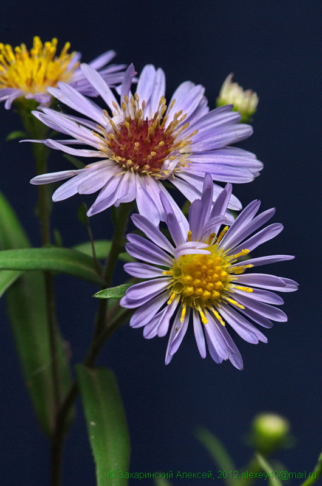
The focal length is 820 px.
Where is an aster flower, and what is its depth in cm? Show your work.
Position in the image: (147, 143)
Opposite edges: (44, 141), (260, 163)
Apparent size = sqrt((260 - 44)**2 + (163 - 141)**2) = 217 px
Physical size ~ 3.1 cm
Distance = focal length * physical size / apparent size = 820 * 3.1 / 217 = 11.7 cm
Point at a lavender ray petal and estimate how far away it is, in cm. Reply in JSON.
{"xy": [266, 260], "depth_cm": 11.1}
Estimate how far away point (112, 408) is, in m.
0.124
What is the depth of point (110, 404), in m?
0.124
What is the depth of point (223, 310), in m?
0.113
